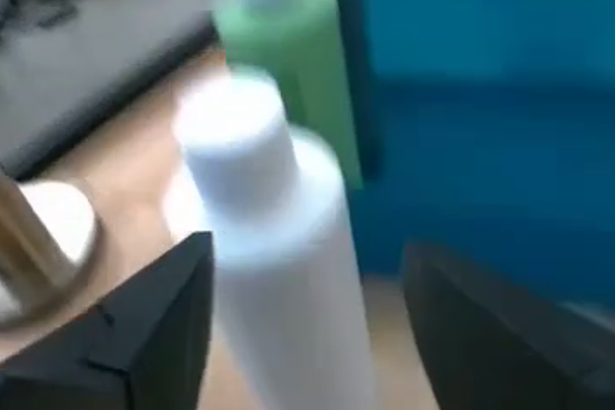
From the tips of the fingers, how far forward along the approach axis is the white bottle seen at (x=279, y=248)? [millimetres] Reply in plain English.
Along the tool axis, the white bottle seen at (x=279, y=248) sits beyond the tool tip by 24 millimetres.
